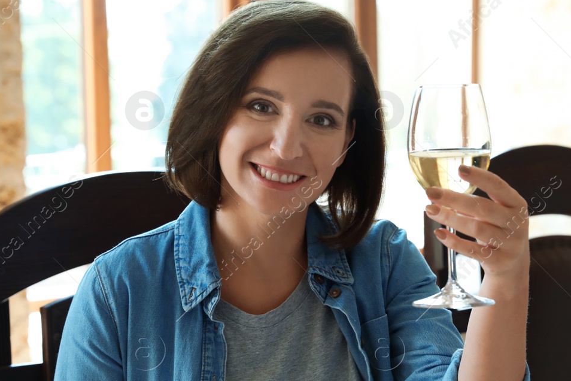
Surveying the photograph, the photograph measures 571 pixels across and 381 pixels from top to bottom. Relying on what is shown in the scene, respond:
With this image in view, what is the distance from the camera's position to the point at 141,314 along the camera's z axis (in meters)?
1.14

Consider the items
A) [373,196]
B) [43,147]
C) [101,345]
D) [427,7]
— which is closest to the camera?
[101,345]

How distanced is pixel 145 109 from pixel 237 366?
142 cm

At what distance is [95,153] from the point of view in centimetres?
242

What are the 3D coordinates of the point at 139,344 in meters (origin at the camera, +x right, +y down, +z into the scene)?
(-0.19, 0.20, 1.12)

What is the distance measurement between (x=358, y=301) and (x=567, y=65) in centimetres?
210

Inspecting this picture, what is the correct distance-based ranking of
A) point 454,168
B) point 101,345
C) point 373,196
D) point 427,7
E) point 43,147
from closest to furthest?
1. point 454,168
2. point 101,345
3. point 373,196
4. point 43,147
5. point 427,7

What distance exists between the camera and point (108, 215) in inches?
47.0

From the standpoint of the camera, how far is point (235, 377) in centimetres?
116

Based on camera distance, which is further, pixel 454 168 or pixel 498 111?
pixel 498 111

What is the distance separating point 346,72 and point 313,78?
3.2 inches

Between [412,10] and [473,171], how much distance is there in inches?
88.3

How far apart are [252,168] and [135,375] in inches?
13.0

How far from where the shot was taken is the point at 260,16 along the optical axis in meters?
1.23

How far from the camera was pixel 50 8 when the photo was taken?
2.32 m

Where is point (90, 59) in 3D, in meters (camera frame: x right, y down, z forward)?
(-0.54, -0.37, 2.39)

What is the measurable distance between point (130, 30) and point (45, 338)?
1441mm

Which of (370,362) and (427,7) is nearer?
(370,362)

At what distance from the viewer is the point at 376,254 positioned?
1300mm

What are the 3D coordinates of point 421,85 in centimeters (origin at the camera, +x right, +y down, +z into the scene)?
(14, -11, 91)

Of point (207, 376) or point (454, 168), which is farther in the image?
point (207, 376)

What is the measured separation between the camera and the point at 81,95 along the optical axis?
7.93ft

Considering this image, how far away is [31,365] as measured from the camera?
1.10 metres
